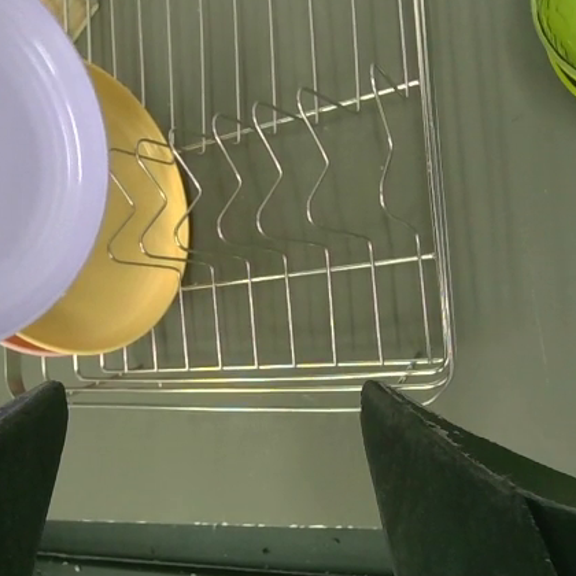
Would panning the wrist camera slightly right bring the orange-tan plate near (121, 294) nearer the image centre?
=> no
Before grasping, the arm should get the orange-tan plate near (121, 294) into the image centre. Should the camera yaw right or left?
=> left
